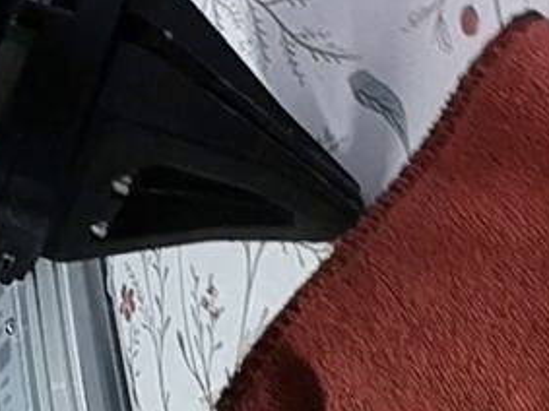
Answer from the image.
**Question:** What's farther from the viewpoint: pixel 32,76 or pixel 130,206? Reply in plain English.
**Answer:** Depth comparison of pixel 32,76 and pixel 130,206: the farther is pixel 130,206.

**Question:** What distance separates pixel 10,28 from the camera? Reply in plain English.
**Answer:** The depth of pixel 10,28 is 11.6 centimeters.

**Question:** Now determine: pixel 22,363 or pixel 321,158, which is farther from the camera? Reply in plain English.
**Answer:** Of pixel 22,363 and pixel 321,158, the one sitting further away is pixel 22,363.

